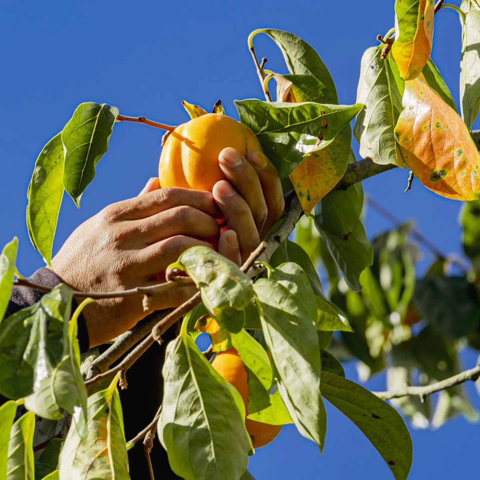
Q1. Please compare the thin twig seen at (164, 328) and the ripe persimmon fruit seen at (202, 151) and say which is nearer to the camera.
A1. The thin twig is closest.

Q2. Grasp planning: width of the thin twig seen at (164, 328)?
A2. Around 6 millimeters across.

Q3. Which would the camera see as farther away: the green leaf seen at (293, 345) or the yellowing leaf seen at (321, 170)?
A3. The yellowing leaf sits farther back.

